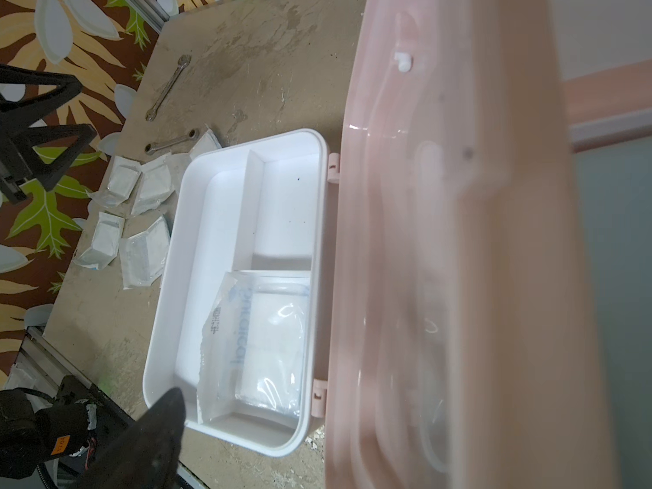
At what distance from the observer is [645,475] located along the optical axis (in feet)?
0.712

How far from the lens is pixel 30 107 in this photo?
0.218m

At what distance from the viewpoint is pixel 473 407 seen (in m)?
0.070

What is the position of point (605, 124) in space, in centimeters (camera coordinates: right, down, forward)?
(12.8, -5.2, 14.4)

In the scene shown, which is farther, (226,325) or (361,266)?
(226,325)

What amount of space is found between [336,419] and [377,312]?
0.062 m

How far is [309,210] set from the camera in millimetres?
241

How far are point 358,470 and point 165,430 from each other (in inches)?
4.57

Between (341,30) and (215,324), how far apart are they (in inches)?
16.59

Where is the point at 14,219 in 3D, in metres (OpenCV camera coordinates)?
(-0.619, -0.046, 0.528)

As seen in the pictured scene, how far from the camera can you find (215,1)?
0.620 metres

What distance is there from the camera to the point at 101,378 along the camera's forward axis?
454mm

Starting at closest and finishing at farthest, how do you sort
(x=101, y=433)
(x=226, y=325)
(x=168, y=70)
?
(x=226, y=325) < (x=101, y=433) < (x=168, y=70)

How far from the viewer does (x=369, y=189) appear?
20.6 centimetres

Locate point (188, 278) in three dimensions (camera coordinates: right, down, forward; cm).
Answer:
(-13.4, 3.1, 27.5)

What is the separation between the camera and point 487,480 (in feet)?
0.230

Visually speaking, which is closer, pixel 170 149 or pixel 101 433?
pixel 101 433

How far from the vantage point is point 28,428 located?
0.337 m

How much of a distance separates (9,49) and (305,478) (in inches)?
31.94

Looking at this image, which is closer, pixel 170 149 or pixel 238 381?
pixel 238 381

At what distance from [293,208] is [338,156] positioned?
0.059 metres

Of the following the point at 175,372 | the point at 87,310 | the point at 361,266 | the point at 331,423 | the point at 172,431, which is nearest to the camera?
the point at 172,431

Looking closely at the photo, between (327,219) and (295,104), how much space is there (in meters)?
0.284
